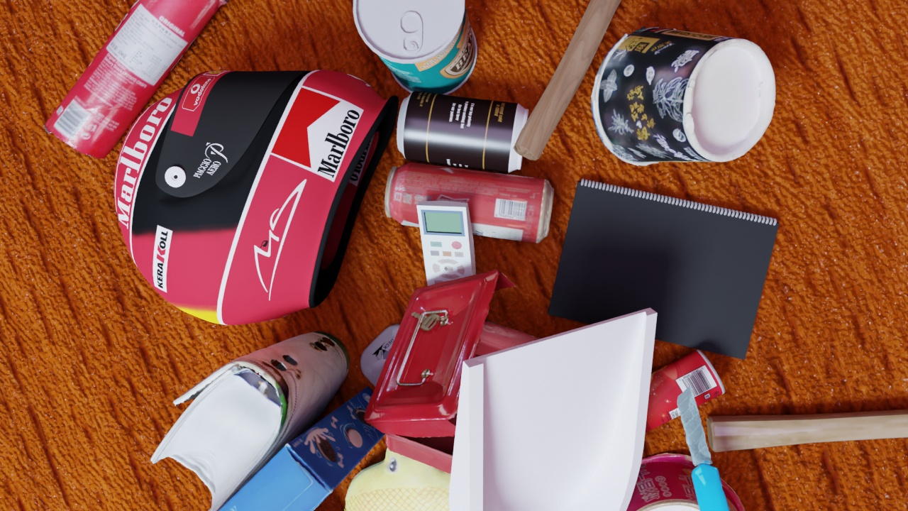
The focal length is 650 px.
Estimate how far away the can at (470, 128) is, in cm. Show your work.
Endpoints: (397, 121), (519, 135)
Actual size ≈ 12.8 cm
Apparent size = √((519 − 397)² + (135 − 121)²) = 123 px
Distance = focal length × actual size ÷ apparent size = 650 × 12.8 ÷ 123 = 67.6 cm
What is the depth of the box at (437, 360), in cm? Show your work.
Endpoints: (501, 272), (388, 448)
Actual size ≈ 20.6 cm
Apparent size = √((501 − 388)² + (448 − 272)²) = 209 px
Distance = focal length × actual size ÷ apparent size = 650 × 20.6 ÷ 209 = 64.1 cm
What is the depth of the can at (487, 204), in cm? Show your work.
Endpoints: (385, 191), (551, 213)
Actual size ≈ 17.5 cm
Apparent size = √((551 − 385)² + (213 − 191)²) = 167 px
Distance = focal length × actual size ÷ apparent size = 650 × 17.5 ÷ 167 = 68.1 cm
